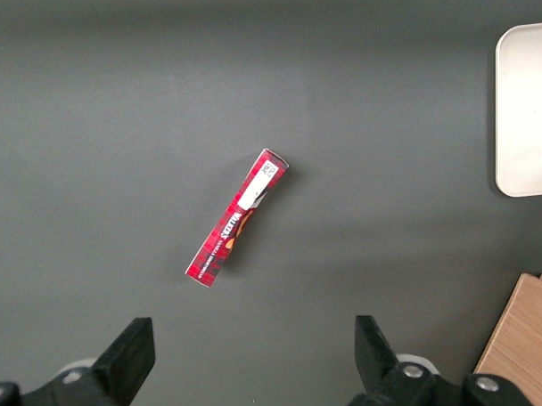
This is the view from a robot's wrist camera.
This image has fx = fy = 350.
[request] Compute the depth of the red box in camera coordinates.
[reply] About 0.501 m.
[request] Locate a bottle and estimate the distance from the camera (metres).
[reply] I don't see any bottle in this image.
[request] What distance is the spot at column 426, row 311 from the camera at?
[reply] Depth: 0.598 m.
